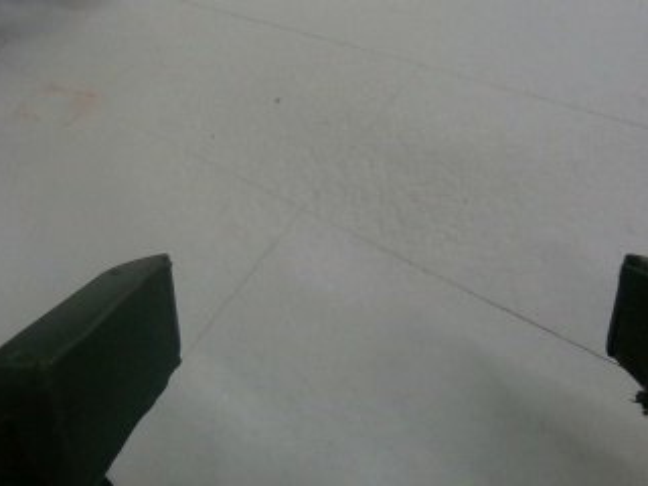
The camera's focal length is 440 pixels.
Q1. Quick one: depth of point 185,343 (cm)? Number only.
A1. 15.9

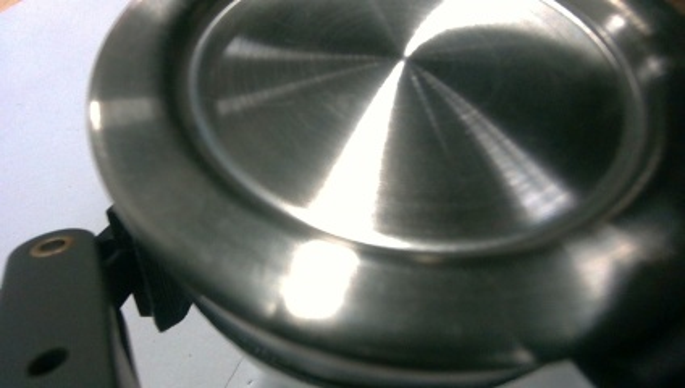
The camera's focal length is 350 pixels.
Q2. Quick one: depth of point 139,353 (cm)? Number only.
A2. 15.7

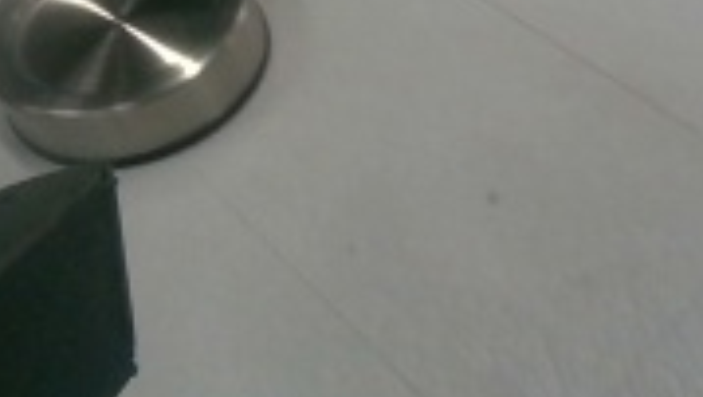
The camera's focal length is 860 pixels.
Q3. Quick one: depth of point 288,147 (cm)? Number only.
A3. 22.2

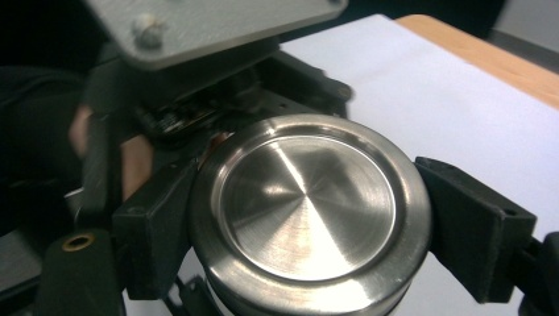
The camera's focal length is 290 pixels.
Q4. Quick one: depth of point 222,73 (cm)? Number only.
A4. 8.7

